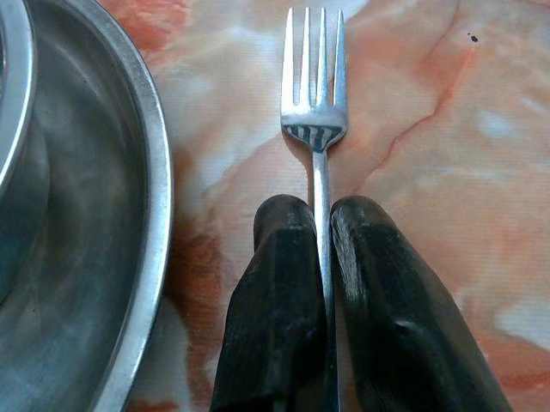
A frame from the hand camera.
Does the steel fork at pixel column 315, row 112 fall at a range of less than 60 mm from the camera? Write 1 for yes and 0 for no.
0
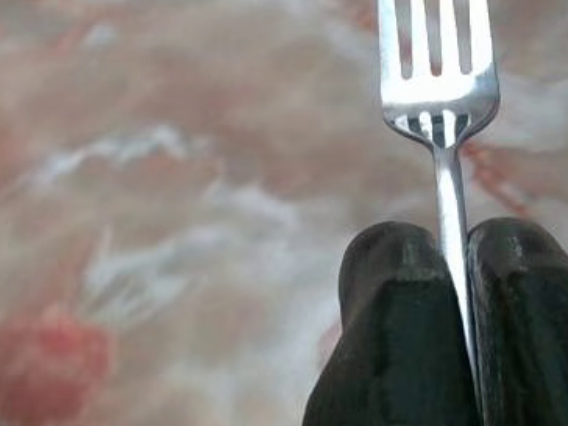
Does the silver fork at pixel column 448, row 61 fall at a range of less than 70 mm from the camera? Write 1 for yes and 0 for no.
0
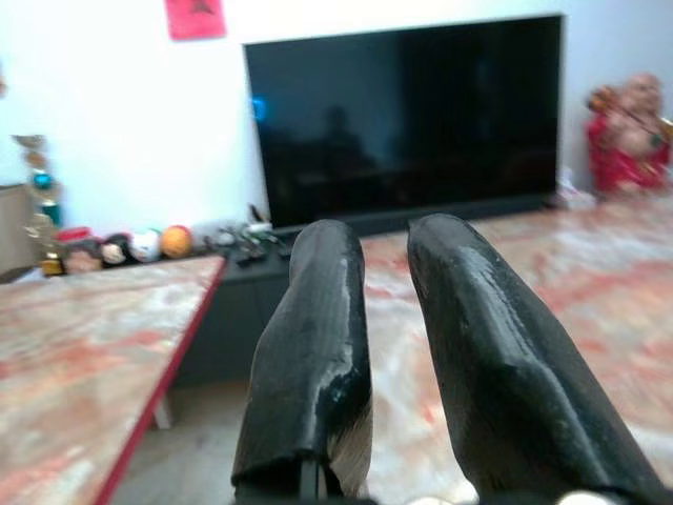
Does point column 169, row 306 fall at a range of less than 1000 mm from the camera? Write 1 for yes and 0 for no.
1
